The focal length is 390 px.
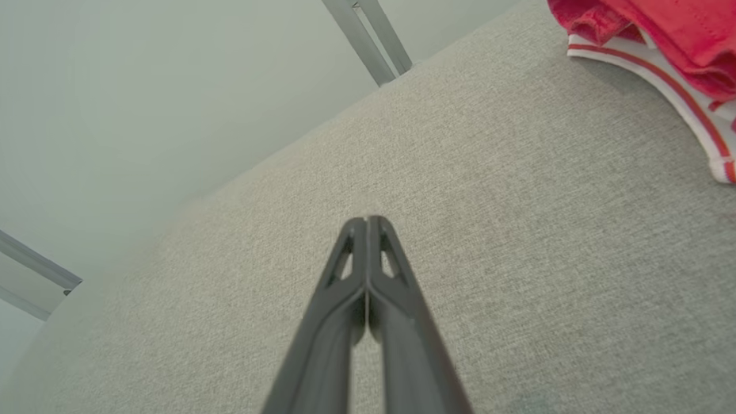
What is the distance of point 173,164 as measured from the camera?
82.8 centimetres

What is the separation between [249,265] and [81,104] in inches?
26.51

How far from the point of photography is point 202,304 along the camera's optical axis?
0.315 meters

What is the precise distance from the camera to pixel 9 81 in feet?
2.241

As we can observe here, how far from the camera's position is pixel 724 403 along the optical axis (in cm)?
12.5

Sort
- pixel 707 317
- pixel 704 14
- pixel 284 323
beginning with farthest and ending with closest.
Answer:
pixel 284 323
pixel 704 14
pixel 707 317

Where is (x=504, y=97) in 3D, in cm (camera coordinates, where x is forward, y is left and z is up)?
(27.6, -9.6, 7.7)

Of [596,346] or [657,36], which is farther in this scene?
[657,36]

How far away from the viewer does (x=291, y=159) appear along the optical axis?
16.38 inches

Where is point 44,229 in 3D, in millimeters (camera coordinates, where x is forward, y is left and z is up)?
(918, 803, -57)

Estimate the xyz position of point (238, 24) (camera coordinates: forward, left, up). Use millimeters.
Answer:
(659, 227, 318)

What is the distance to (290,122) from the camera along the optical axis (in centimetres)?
78.4

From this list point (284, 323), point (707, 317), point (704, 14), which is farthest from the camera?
point (284, 323)

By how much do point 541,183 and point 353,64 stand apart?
1.903 ft

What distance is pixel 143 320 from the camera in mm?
357

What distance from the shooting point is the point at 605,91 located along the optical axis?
228 millimetres

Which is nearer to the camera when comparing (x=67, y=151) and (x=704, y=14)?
(x=704, y=14)

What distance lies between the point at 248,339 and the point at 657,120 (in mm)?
268

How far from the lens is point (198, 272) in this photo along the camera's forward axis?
1.170 ft

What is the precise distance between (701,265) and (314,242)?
0.212 metres

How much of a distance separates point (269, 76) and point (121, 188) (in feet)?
1.474

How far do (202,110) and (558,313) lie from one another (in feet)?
2.472

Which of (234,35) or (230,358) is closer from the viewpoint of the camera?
(230,358)
